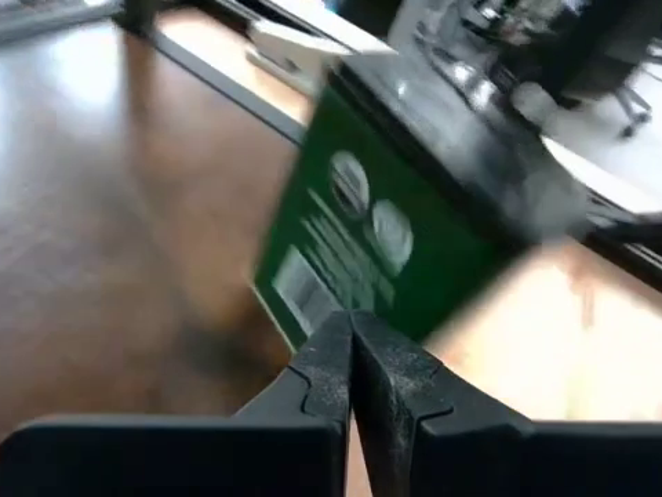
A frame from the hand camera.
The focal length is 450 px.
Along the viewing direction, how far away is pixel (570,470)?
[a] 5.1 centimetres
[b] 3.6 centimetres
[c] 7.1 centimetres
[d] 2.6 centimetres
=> b
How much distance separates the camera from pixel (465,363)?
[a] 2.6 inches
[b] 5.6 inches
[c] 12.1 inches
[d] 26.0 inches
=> c
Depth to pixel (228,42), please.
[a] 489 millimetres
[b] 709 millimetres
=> a
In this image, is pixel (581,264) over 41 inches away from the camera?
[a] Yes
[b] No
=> b
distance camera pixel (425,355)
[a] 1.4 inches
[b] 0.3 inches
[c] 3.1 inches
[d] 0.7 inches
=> c
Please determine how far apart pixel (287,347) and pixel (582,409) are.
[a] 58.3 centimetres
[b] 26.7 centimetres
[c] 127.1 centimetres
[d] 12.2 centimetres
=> b
